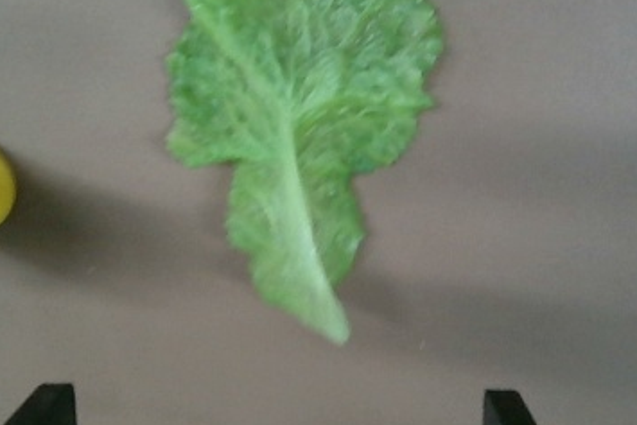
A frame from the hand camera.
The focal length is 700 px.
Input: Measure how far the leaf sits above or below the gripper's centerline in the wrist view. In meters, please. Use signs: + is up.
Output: 0.063
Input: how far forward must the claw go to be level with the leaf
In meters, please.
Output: 0.140
